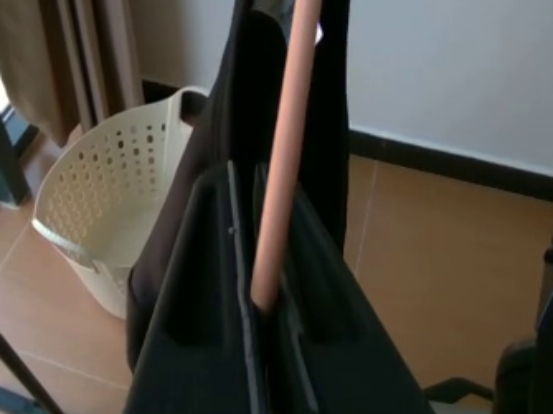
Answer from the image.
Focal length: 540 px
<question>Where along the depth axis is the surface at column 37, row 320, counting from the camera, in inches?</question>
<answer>45.8</answer>
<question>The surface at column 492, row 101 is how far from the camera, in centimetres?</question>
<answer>133.8</answer>
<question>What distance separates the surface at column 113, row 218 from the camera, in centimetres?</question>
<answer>126.8</answer>
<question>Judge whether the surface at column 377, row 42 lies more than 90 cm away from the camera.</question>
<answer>Yep</answer>
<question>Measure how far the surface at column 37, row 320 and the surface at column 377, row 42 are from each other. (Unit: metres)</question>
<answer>1.022</answer>
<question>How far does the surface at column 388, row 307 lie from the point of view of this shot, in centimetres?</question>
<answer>128.4</answer>
